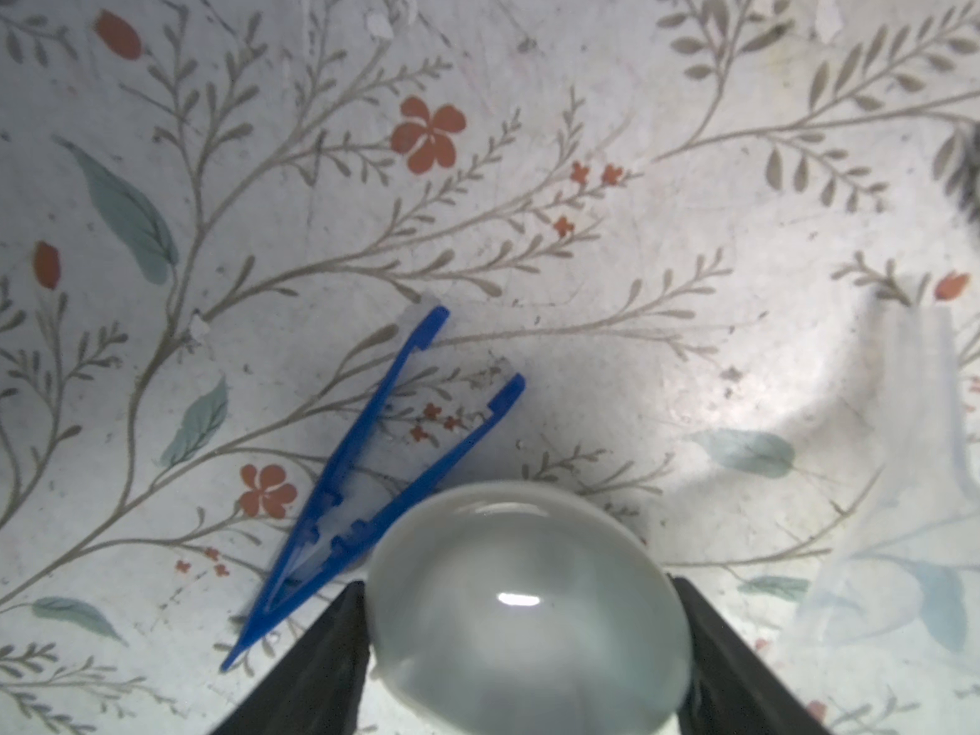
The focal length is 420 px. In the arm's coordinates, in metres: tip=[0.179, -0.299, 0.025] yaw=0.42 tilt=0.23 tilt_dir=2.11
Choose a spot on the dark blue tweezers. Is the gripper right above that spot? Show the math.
Dark blue tweezers: at (362, 443)
Going straight down, the gripper lands at: (513, 562)
Error right in the image ≈ -0.035 m
Error up in the image ≈ 0.031 m
Image right, in the arm's axes = (cos(yaw), sin(yaw)) = (cos(0.42), sin(0.42)) = (0.913, 0.408)
Image up, in the arm's axes = (-sin(yaw), cos(yaw)) = (-0.408, 0.913)
Move = error right × image right + error up × image up = -0.035 × (0.913, 0.408) + 0.031 × (-0.408, 0.913) = (-0.045, 0.014) m
New position = tip + move = (0.179, -0.299) + (-0.045, 0.014) = (0.134, -0.285) m
Distance to move = √((-0.045)² + 0.014²) = 0.047 m
Lined up (within 0.02 m)? 0.047 ≥ 0.02, so no
